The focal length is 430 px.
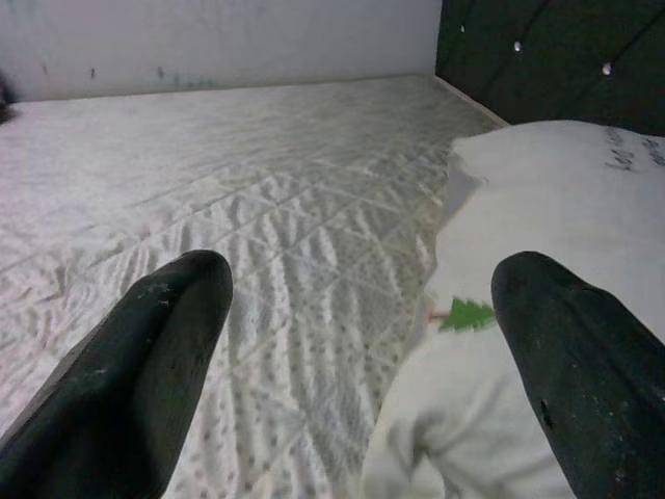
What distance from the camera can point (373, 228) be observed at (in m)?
0.641

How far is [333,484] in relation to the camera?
13.28 inches

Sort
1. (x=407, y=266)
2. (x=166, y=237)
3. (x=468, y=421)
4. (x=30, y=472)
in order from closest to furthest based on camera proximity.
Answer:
1. (x=30, y=472)
2. (x=468, y=421)
3. (x=407, y=266)
4. (x=166, y=237)

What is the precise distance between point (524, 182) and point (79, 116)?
3.490 feet

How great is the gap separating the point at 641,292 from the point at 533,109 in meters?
0.699

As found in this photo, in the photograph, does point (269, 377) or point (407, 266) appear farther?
point (407, 266)

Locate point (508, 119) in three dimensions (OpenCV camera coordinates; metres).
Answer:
(0.390, -0.299, 0.972)

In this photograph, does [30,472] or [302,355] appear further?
[302,355]

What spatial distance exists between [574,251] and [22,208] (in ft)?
2.629

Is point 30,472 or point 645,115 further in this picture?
point 645,115

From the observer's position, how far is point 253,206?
693mm

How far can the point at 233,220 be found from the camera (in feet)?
2.159

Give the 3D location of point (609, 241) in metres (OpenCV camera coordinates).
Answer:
(0.214, -0.006, 0.335)

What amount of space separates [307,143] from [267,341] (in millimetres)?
547

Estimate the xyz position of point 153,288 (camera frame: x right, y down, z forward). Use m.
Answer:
(-0.032, 0.007, 0.074)

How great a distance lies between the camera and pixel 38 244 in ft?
2.024

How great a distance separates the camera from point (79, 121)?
1021 millimetres

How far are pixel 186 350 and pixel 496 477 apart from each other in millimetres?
267

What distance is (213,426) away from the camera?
37.8cm

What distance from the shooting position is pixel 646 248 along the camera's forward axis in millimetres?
324

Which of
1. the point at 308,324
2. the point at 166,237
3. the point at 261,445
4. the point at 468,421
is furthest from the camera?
the point at 166,237

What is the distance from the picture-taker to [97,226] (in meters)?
0.653
